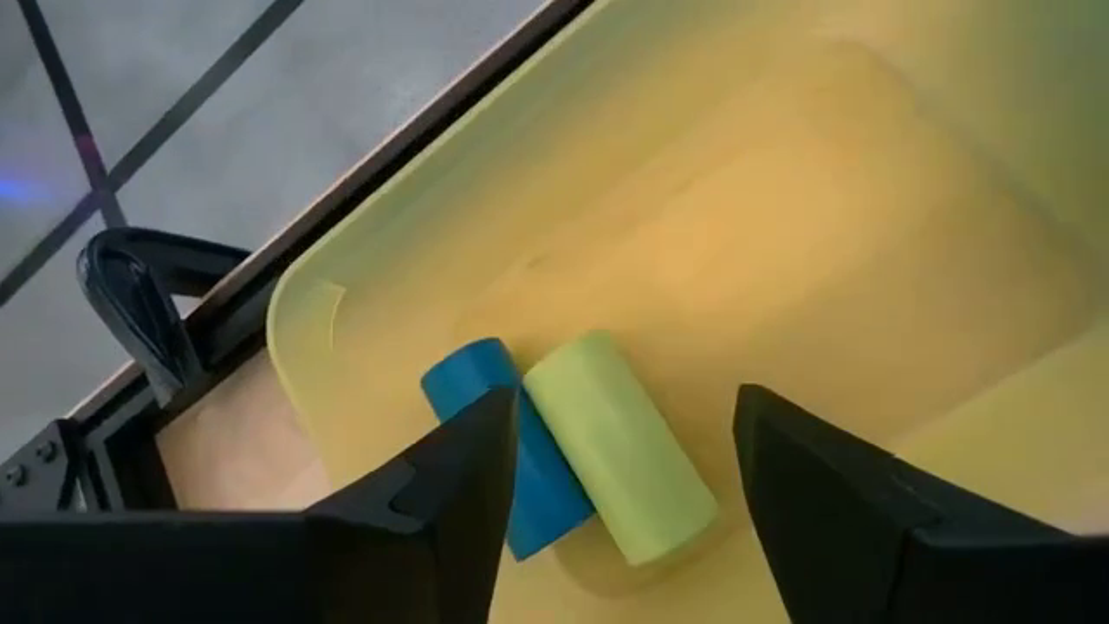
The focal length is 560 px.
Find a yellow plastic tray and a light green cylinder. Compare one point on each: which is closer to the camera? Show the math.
Yellow plastic tray: pixel (759, 182), depth ≈ 17.0 cm
Light green cylinder: pixel (648, 493), depth ≈ 14.4 cm
Depths: 14.4 < 17.0
Closer to the camera: light green cylinder
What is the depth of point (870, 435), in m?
0.15
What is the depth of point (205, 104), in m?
1.46
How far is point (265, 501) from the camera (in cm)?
21.9
